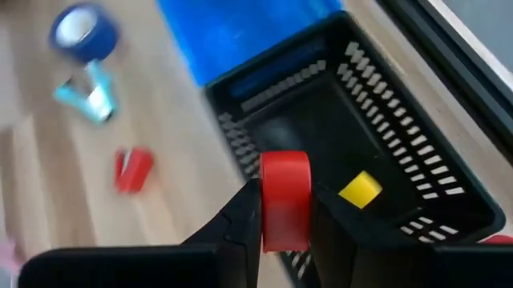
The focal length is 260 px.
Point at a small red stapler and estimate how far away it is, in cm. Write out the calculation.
Pixel: (137, 170)
Endpoints: (134, 147), (134, 193)
Size in the image = 193 - 147 = 46 px
Real size ~ 4.0 cm
Depth = focal length * real size / size in the image = 260 * 4.0 / 46 = 22.6 cm
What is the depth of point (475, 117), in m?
0.192
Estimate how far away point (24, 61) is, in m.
0.309
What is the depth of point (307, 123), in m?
0.213
